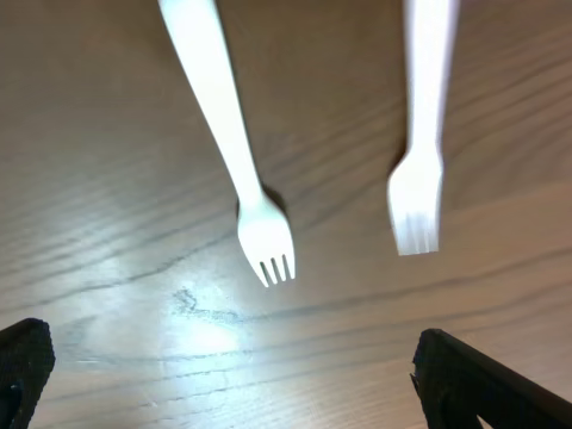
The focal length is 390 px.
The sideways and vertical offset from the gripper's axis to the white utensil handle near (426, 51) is 9 centimeters to the right and 7 centimeters up.
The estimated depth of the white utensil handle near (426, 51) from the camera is 18 centimeters.
